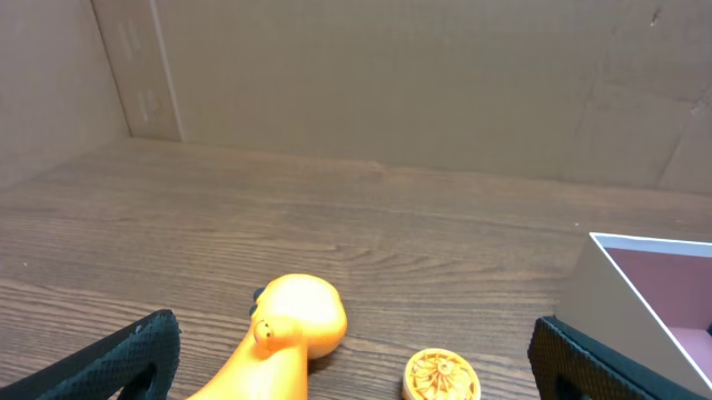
Suppose the yellow disc and the orange toy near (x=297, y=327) swapped positions. From the camera's view, which side of the yellow disc would the orange toy sit on, right or left?
right
Switching this landscape shot to portrait by rotating it 90 degrees to the left, is the yellow disc above or below the orange toy?
above
